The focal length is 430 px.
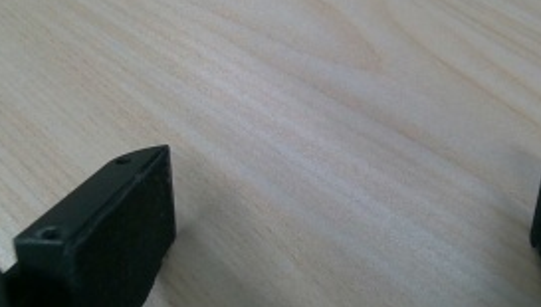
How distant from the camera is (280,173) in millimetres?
111

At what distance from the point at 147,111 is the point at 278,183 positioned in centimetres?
4.3

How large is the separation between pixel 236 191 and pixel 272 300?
0.091 ft

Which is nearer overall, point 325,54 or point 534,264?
point 534,264

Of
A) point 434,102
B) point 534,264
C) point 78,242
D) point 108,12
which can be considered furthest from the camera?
point 108,12

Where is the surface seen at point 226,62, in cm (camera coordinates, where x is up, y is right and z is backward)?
(2.7, -1.3, -12.8)

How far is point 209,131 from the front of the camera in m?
0.118

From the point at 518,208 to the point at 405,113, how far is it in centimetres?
3.7

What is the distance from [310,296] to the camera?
0.098 m

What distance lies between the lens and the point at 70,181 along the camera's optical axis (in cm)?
11.5

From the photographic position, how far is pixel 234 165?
11.3 cm

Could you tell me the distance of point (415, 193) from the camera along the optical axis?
105 mm

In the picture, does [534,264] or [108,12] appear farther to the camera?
[108,12]

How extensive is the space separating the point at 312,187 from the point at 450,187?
0.115ft

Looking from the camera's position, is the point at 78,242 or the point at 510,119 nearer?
the point at 78,242

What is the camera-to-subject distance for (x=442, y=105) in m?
0.115

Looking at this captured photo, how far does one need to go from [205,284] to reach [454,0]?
0.368ft

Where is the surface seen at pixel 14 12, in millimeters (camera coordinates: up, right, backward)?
(45, -82, -144)

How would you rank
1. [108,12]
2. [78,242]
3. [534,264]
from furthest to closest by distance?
[108,12]
[534,264]
[78,242]

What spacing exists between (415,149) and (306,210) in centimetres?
3.3

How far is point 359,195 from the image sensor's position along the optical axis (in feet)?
0.350

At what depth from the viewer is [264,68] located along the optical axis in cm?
12.6

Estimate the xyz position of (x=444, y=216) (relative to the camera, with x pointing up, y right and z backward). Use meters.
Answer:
(-0.016, 0.043, -0.102)
